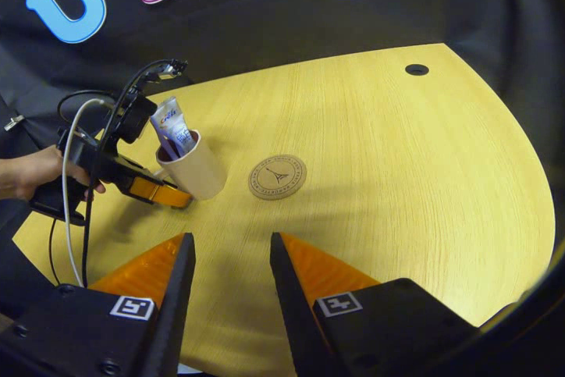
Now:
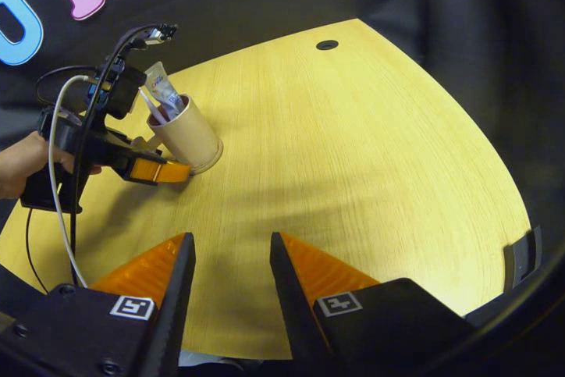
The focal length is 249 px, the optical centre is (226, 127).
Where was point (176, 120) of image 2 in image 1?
moved
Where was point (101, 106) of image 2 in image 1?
moved
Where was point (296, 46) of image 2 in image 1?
[379, 63]
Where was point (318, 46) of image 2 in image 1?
[405, 69]
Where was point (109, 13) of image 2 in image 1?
[183, 0]
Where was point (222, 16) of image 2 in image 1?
[309, 20]
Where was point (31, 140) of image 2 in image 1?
moved
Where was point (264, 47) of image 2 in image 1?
[348, 60]
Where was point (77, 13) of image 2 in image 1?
out of view
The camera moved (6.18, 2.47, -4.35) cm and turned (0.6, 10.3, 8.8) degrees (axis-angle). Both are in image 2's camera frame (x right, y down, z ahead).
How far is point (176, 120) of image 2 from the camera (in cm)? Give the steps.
Match in image 1: it moved, so can't triangulate
Estimated depth ≈ 32.6 cm
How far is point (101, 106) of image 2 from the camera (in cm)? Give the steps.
Match in image 1: it moved, so can't triangulate
Estimated depth ≈ 24.5 cm
